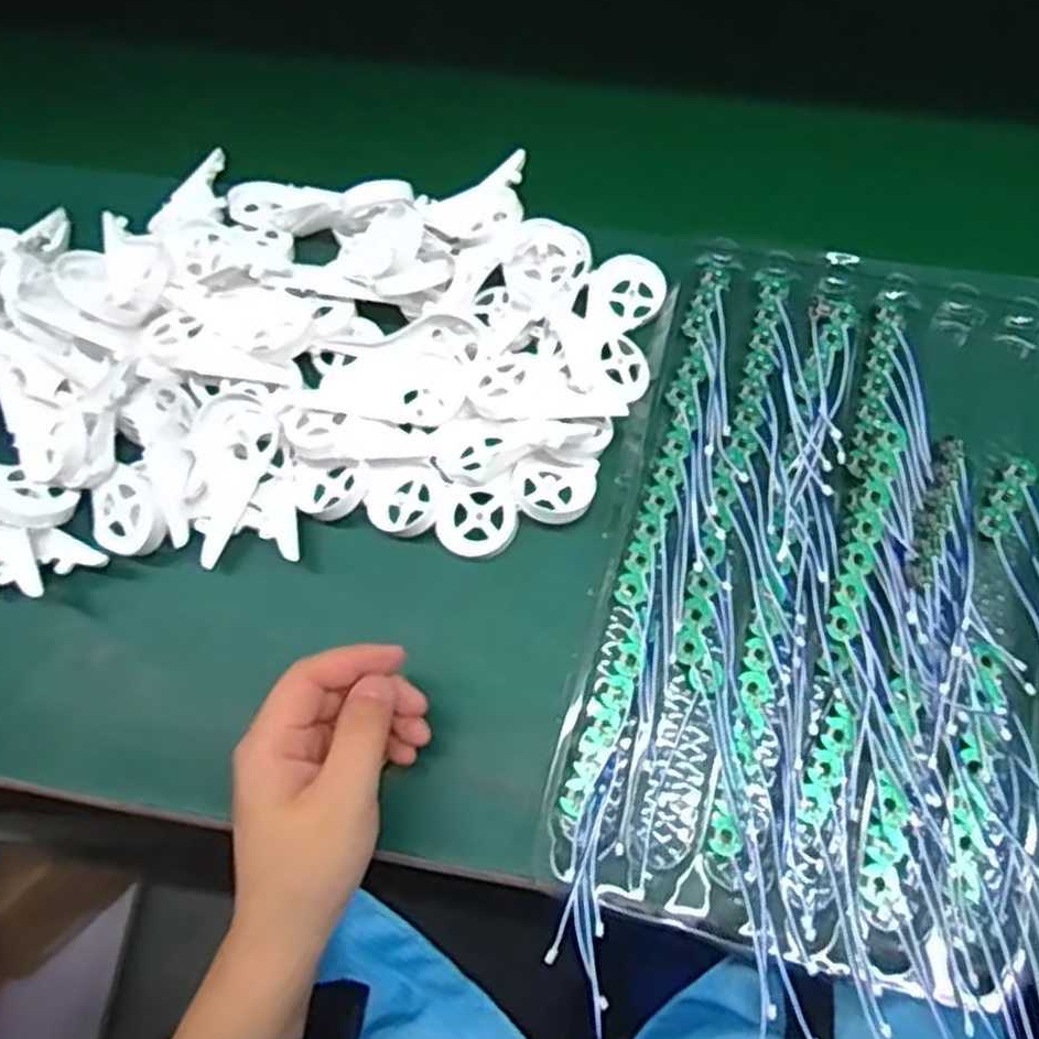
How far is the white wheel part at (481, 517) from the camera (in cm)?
47.0
